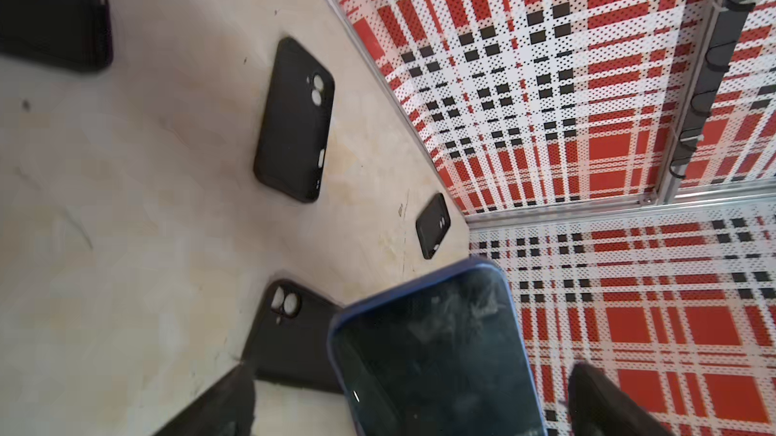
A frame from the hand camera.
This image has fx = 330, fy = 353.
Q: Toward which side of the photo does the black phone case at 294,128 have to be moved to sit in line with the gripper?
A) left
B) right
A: B) right
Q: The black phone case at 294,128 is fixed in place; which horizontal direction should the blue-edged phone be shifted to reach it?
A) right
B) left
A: B) left
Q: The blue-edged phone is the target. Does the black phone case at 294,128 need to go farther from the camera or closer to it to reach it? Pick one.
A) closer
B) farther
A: A) closer
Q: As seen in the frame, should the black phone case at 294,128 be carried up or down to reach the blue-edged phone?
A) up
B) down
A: B) down
